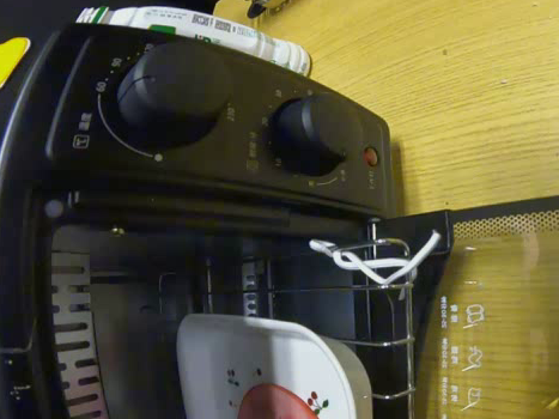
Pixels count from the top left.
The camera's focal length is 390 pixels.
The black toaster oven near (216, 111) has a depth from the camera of 12.1 cm.
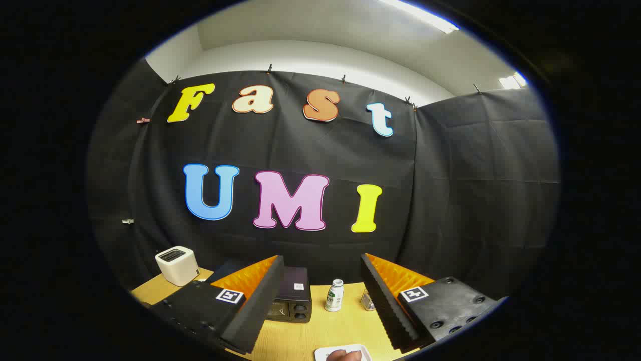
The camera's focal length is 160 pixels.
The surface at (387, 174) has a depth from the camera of 97.9 cm.
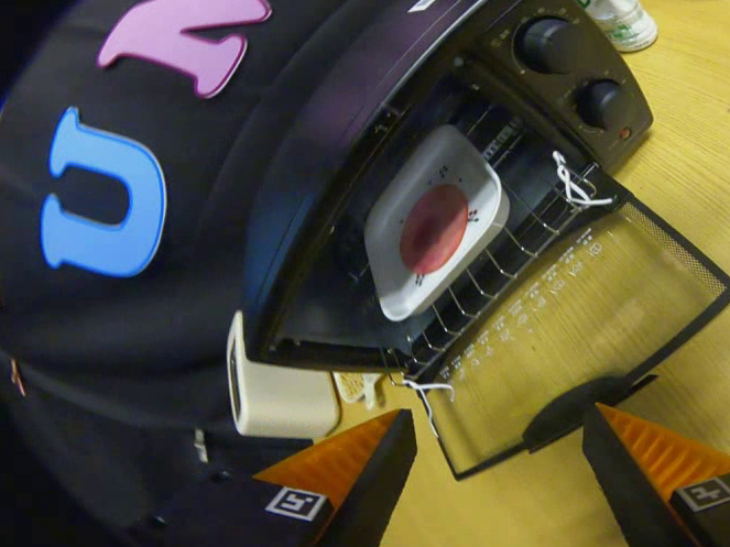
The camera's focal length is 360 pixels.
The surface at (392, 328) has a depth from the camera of 33.1 cm.
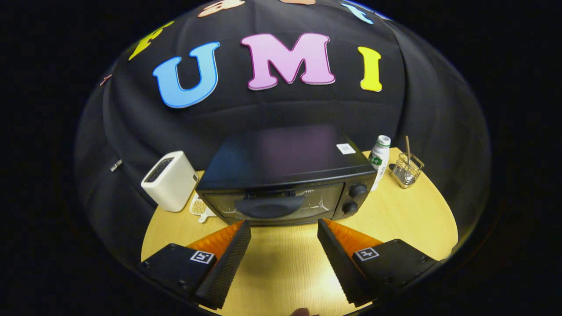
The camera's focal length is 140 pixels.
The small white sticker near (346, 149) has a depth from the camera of 25.5 cm.
